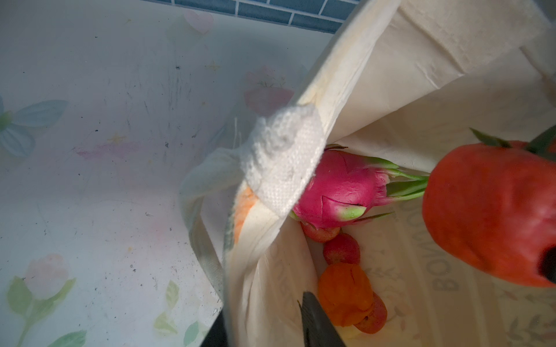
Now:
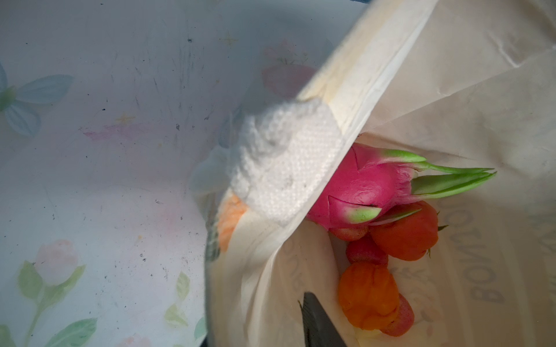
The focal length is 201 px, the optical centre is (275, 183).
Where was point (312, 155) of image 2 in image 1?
moved
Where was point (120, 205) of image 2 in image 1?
[111, 219]
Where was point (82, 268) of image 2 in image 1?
[73, 281]
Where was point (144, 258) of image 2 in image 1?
[134, 269]
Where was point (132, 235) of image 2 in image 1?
[123, 247]
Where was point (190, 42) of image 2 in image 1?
[178, 69]
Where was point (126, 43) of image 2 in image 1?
[118, 70]
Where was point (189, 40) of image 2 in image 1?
[177, 67]
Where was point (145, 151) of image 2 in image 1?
[135, 168]
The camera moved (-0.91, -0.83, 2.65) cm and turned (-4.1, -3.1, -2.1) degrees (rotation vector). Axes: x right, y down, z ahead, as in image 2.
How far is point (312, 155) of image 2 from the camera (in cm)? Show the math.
Same point in image 1: it moved, so can't triangulate
Estimated depth ≈ 6.2 cm
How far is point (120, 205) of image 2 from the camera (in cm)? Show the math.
Same point in image 1: (111, 219)
Lens distortion: small
Corrected for the turn = (111, 219) rotated by (4.1, 3.1, 2.1) degrees = (129, 198)
Parallax in x = 129 - 120 = 9 px, too small to triangulate
Estimated depth ≈ 24.2 cm
